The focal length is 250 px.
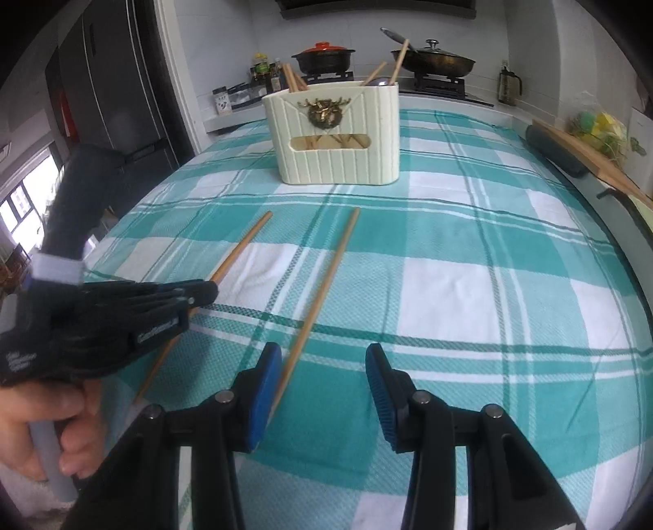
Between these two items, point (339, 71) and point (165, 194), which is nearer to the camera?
point (165, 194)

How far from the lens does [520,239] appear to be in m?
0.194

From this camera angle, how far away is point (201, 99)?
64.9 centimetres

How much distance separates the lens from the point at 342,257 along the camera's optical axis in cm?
20.7

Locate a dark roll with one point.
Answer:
(558, 150)

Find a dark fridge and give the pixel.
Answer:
(115, 89)

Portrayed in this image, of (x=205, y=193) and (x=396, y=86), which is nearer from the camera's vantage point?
(x=396, y=86)

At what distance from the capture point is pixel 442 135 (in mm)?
411

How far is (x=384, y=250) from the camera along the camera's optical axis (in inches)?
8.18

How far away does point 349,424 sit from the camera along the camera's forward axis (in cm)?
12.1

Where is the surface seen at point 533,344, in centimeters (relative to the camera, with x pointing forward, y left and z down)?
(12.7, -14.9, 4.4)

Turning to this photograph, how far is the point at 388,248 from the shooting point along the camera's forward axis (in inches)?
8.18

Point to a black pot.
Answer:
(324, 58)

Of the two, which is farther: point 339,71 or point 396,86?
point 339,71

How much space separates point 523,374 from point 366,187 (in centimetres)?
25.4

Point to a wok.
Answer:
(433, 58)

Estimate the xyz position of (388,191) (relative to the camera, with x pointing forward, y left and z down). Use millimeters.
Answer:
(274, -78, -107)

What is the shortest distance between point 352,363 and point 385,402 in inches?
2.47

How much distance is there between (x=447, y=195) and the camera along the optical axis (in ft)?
0.840

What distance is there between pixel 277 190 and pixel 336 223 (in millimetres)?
118

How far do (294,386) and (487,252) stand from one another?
19.5cm
